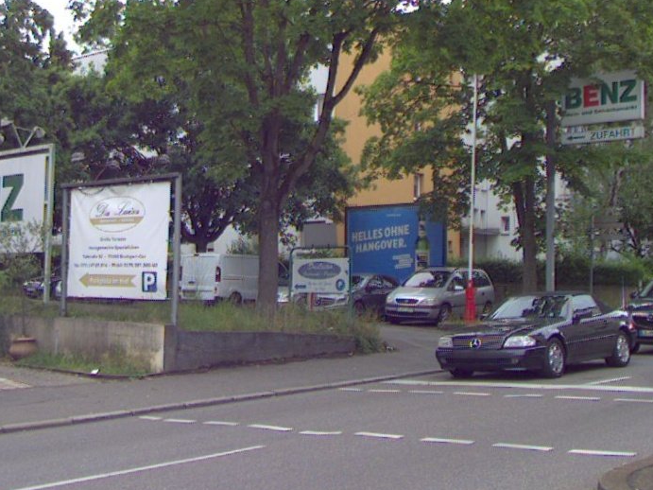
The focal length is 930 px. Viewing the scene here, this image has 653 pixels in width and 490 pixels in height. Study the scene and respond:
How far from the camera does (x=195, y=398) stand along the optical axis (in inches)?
486

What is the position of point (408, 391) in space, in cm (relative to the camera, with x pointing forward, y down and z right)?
(1271, 184, 102)

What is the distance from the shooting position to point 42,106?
26.1 metres

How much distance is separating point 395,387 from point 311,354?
13.2 feet

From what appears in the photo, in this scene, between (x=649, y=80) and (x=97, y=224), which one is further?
(x=649, y=80)

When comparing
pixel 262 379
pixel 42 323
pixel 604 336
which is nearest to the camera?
pixel 262 379

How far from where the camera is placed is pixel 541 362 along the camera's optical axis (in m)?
15.4

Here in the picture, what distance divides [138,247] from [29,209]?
3.77 meters

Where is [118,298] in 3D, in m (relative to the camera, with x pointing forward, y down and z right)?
(16.80, 0.95, -3.83)

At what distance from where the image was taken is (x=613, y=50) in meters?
24.7

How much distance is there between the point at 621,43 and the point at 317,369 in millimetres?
13594

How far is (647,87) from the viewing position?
2929 centimetres

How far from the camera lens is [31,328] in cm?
1648

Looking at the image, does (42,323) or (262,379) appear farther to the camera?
(42,323)

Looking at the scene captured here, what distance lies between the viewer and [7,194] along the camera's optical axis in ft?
60.2

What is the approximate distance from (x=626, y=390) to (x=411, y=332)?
9252 mm

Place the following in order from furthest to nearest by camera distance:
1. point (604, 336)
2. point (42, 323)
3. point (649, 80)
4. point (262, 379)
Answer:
point (649, 80)
point (604, 336)
point (42, 323)
point (262, 379)

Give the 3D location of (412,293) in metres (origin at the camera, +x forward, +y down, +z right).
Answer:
(26.77, 1.30, 2.25)

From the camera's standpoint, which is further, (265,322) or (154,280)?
(265,322)

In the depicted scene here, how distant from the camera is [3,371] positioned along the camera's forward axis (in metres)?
13.6

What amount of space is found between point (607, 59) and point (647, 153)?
783 centimetres

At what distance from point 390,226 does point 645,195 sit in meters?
14.7

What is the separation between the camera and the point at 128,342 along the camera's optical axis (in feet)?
49.6
